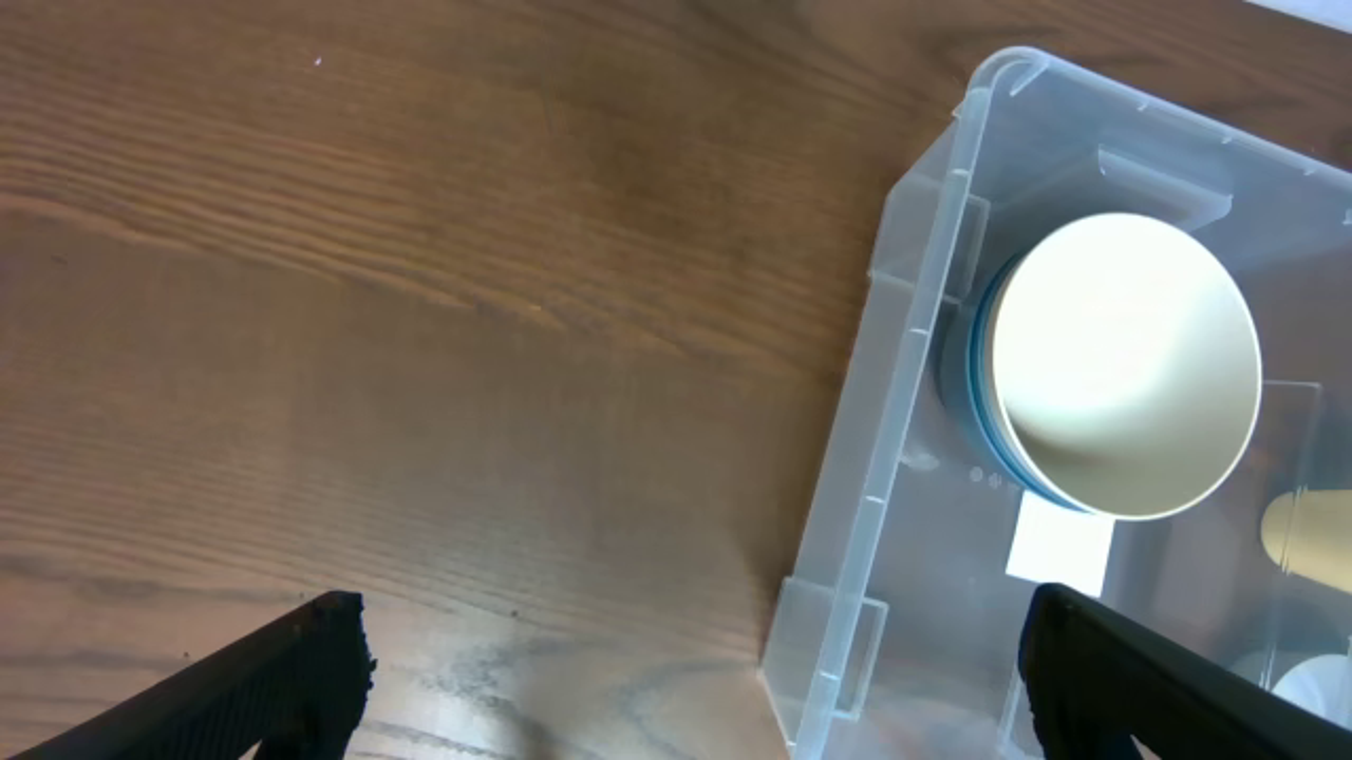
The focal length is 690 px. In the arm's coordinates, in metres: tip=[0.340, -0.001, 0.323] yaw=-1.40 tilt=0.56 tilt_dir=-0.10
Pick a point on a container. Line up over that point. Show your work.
Container: pixel (1063, 148)
Spot straight below the gripper: (586, 478)
Offset right in the image ≈ 0.263 m
Offset up in the image ≈ 0.192 m
Image right, in the arm's axes = (cos(yaw), sin(yaw)) = (cos(-1.40), sin(-1.40)) = (0.170, -0.985)
Image up, in the arm's axes = (-sin(yaw), cos(yaw)) = (0.985, 0.170)
Move = offset right * image right + offset up * image up = 0.263 * (0.170, -0.985) + 0.192 * (0.985, 0.170) = (0.234, -0.226) m
Target = tip + move = (0.340, -0.001) + (0.234, -0.226) = (0.574, -0.227) m
Distance to move = sqrt(0.234^2 + (-0.226)^2) = 0.325 m
Lined up before the move (within 0.02 m)? 0.325 >= 0.02, so no
